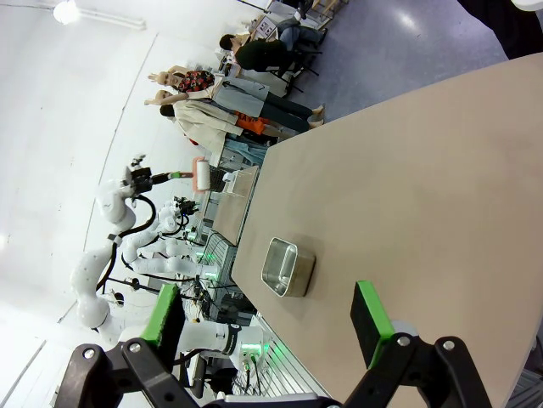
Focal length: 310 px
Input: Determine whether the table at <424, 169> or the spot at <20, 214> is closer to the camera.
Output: the table at <424, 169>
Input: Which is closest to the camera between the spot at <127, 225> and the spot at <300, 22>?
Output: the spot at <127, 225>
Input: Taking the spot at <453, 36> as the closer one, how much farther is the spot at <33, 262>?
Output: 8.6 feet
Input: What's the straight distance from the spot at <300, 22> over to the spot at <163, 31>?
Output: 8.2 feet
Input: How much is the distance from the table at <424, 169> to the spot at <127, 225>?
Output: 3.3 feet
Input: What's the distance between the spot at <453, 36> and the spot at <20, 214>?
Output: 20.0 feet
